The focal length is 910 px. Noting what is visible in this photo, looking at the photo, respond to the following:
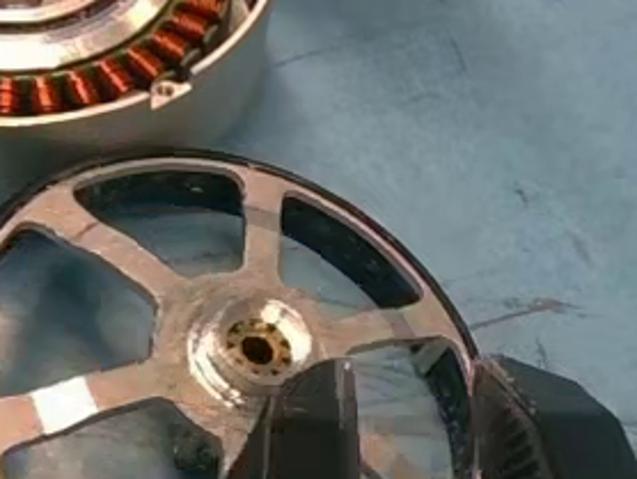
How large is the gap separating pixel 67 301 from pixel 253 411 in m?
0.054

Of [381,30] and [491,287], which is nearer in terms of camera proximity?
[491,287]

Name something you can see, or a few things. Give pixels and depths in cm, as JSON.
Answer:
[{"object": "spoked rotor", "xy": [202, 399], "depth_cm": 12.0}]

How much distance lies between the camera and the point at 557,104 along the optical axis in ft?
0.666

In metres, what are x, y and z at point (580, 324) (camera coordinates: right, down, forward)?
(0.050, 0.016, 0.173)

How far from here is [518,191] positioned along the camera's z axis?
188 mm

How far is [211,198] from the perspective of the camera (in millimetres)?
157

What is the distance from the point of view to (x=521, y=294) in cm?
17.5

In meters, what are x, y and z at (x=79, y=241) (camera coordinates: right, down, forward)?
(-0.037, 0.001, 0.140)

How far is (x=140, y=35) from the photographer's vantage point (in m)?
0.162

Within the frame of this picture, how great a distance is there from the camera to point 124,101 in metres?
0.148

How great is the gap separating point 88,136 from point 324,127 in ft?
0.179

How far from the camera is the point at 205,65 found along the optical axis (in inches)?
6.08

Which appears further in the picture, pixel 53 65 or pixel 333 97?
pixel 333 97

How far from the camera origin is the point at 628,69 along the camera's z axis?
8.40 inches

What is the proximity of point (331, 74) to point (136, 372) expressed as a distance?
9.5 cm

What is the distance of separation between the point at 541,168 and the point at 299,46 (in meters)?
0.058

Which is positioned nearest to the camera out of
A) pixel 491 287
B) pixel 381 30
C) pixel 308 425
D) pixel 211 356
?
pixel 308 425
